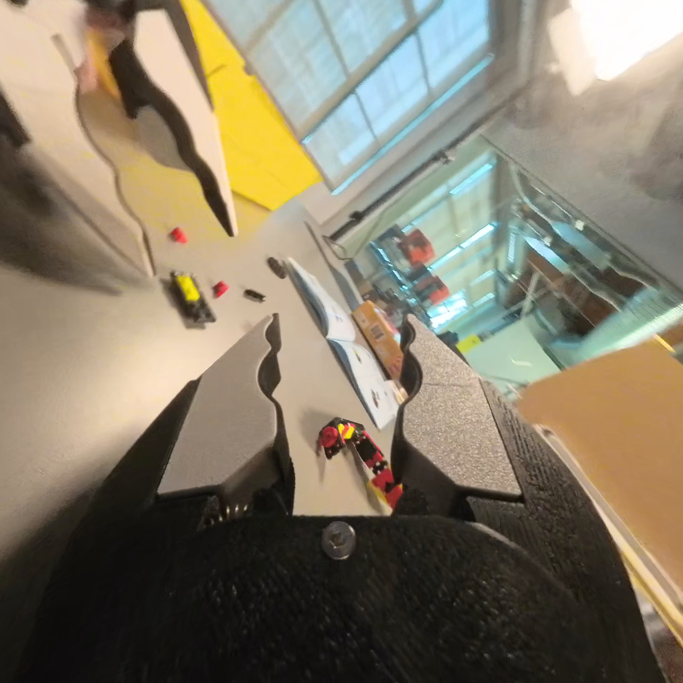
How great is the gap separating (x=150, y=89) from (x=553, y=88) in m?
3.917

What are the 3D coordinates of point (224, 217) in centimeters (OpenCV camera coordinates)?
(-7.4, -7.8, 18.2)

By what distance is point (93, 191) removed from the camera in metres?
0.125

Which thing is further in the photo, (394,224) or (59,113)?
(394,224)

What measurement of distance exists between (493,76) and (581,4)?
3.286 m

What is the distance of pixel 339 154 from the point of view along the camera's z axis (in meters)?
3.160

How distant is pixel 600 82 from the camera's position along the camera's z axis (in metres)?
2.416

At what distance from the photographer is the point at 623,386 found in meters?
0.418

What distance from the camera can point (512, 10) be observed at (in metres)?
2.612

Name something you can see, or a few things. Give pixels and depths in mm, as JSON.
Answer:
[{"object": "lego model", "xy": [367, 448], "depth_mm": 263}]

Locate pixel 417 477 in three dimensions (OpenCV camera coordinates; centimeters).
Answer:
(1.9, 3.4, 7.0)

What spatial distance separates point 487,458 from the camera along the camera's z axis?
6.8 cm

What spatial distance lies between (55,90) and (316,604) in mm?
185

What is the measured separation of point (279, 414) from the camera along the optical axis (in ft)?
0.262

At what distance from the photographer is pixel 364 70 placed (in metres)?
2.610

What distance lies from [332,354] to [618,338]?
17.561 feet

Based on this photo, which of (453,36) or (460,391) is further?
(453,36)

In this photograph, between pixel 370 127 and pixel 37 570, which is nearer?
pixel 37 570
